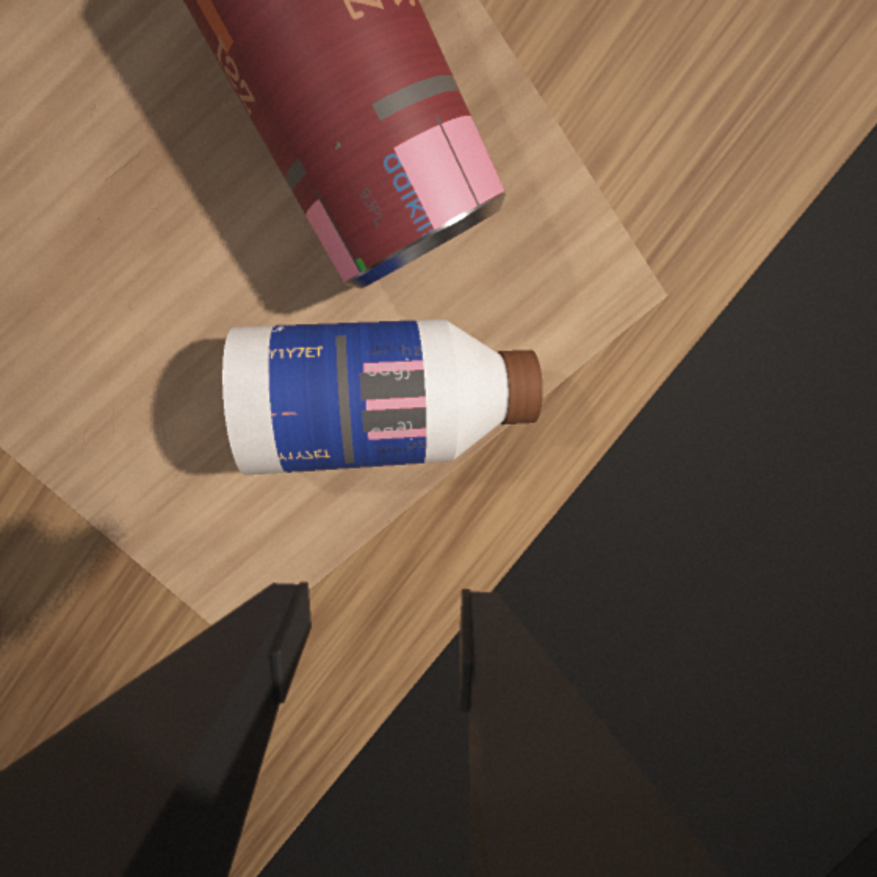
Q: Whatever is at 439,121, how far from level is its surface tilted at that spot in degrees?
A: Approximately 31°
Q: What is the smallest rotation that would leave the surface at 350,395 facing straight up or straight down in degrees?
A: Approximately 12°
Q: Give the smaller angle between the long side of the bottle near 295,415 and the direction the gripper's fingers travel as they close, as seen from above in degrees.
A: Approximately 3°
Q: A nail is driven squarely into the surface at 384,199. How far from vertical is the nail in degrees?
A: Approximately 16°
